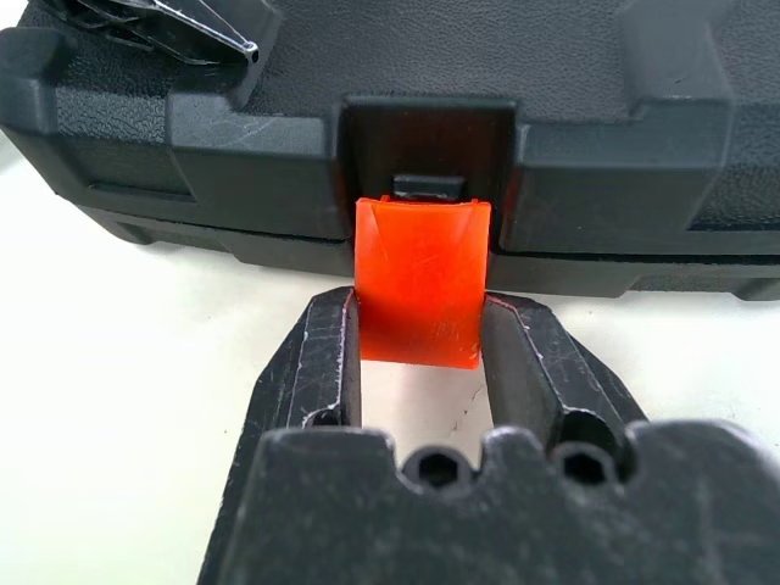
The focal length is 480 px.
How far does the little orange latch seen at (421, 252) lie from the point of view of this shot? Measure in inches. 4.0 in.
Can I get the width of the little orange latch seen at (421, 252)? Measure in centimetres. 2.7 cm.
